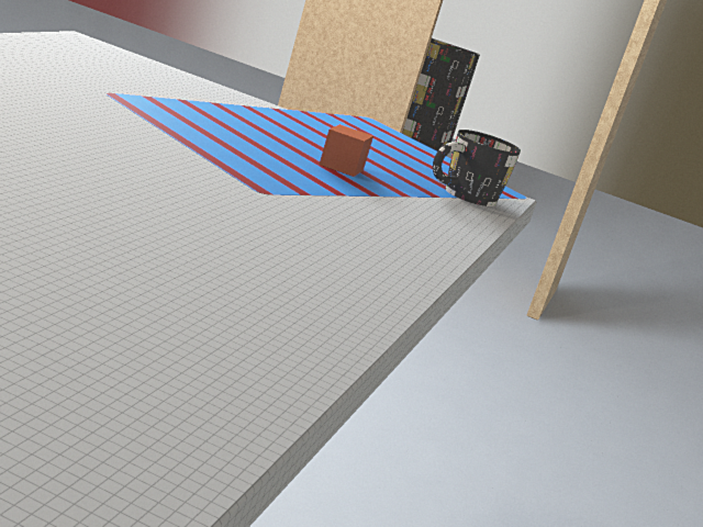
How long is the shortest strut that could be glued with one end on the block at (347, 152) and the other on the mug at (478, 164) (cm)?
7
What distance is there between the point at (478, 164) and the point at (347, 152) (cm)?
14
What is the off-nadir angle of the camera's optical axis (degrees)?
71
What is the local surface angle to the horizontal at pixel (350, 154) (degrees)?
90
